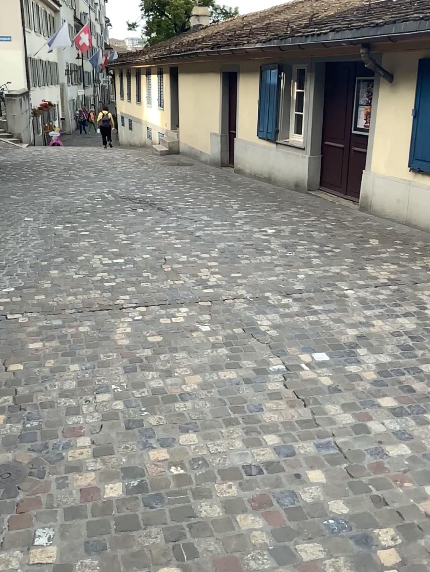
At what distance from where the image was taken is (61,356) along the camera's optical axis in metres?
3.78

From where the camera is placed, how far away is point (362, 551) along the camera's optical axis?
2.31 meters

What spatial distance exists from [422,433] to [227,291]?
2208 mm

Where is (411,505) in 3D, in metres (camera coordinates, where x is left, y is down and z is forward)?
(-0.81, 0.91, 2.56)

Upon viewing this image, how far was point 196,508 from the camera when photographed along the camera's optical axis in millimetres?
2508

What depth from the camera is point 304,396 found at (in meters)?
3.40

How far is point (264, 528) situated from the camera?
241 cm

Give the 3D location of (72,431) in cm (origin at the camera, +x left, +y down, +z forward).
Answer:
(69, 71, 301)

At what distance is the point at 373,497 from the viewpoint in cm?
261

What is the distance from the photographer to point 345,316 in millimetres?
4499

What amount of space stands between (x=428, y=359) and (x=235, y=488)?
1.78m

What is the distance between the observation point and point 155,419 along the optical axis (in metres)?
3.13

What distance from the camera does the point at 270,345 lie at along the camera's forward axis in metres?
4.00

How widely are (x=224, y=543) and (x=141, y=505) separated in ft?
1.27

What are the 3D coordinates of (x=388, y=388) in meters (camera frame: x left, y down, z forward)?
(-0.99, 0.59, 3.50)

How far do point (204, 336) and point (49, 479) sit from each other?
164 centimetres
